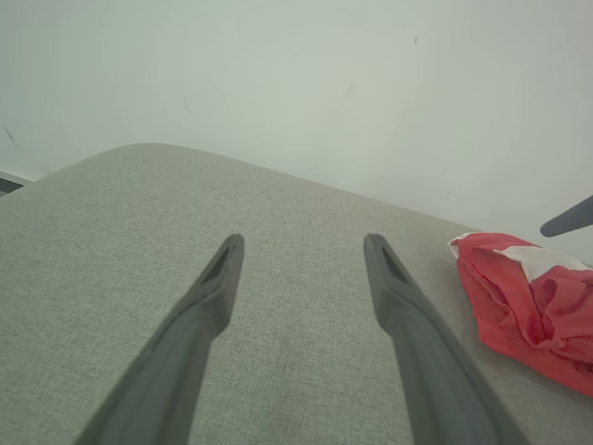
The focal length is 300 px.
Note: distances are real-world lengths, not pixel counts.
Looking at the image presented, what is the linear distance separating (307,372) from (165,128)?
2.061ft

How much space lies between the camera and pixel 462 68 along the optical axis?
0.532m

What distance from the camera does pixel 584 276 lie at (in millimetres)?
249

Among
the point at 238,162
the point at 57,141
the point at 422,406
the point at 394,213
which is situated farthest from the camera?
the point at 57,141

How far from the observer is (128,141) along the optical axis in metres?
0.689

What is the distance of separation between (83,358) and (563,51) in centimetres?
76.4

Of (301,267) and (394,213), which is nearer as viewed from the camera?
(301,267)

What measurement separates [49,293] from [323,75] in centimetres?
53.7

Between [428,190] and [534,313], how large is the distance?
44.7cm

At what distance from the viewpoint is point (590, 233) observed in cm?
61.7

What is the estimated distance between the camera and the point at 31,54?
0.631 metres

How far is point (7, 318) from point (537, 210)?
0.828 metres

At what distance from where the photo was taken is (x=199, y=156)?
0.467 meters

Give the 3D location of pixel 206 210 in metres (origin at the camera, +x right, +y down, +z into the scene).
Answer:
(-0.097, -0.013, 0.326)

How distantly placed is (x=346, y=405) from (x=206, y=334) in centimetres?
14.9

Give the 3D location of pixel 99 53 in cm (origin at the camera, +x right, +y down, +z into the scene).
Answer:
(-39.8, -34.3, 61.1)

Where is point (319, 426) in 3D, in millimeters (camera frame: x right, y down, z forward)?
(14, 121, 171)

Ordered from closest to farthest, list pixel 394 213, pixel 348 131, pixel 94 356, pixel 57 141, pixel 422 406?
pixel 422 406, pixel 94 356, pixel 394 213, pixel 348 131, pixel 57 141

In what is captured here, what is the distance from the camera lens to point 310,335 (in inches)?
8.55

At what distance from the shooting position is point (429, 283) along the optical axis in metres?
0.295

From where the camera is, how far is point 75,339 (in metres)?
0.186

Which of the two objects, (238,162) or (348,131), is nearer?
(238,162)

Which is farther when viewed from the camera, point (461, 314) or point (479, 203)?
point (479, 203)
